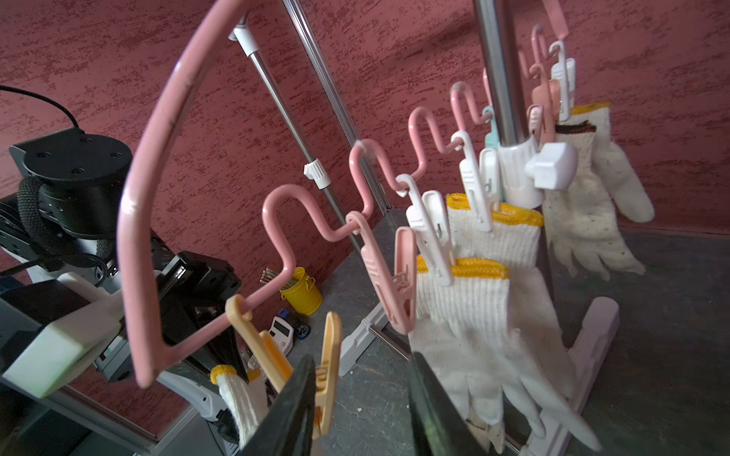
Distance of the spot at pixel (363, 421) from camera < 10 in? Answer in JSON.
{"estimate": false}
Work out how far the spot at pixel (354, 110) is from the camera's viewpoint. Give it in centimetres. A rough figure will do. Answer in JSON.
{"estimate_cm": 94}
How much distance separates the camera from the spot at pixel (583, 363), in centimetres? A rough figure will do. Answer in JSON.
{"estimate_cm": 38}
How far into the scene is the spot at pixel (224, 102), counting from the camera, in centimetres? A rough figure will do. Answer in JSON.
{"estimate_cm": 73}
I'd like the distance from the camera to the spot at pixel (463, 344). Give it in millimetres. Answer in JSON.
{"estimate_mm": 205}
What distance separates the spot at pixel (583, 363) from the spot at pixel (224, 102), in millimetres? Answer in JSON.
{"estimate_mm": 955}
